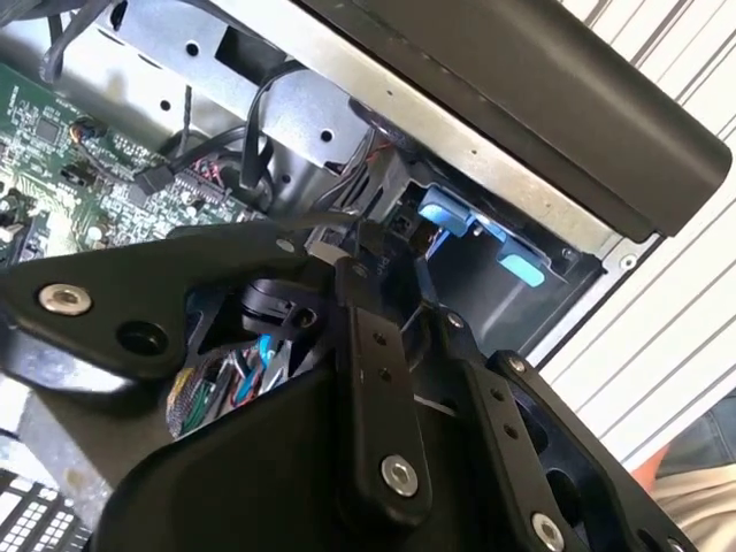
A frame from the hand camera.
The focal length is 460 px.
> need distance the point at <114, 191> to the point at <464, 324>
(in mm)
247 millimetres
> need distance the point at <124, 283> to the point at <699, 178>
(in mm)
149 millimetres
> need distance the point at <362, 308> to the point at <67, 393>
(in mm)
56 millimetres
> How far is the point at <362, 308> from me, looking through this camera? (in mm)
101 millimetres
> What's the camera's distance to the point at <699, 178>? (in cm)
12.9 centimetres
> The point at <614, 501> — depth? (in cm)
8.1 centimetres
